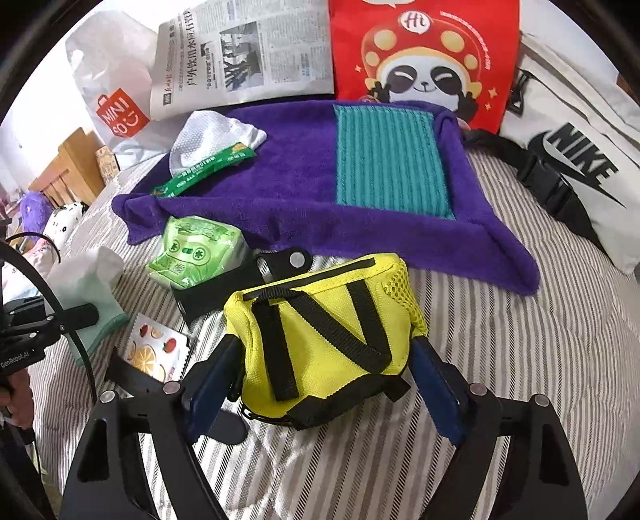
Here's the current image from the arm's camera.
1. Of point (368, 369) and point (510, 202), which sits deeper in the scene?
point (510, 202)
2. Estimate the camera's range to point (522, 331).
12.3 cm
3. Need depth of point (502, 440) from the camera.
9.0 cm
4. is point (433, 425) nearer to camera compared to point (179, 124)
yep
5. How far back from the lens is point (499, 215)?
18.2 cm
